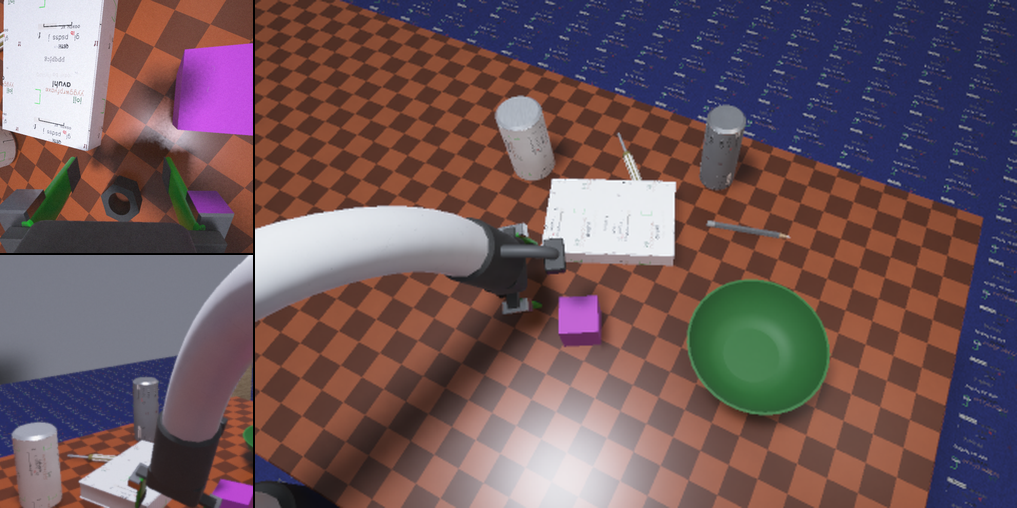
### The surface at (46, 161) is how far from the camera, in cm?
18.3

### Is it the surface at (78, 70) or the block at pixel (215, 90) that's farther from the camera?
surface at (78, 70)

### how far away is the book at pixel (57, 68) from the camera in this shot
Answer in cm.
12.8

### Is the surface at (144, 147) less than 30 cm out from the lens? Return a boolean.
true

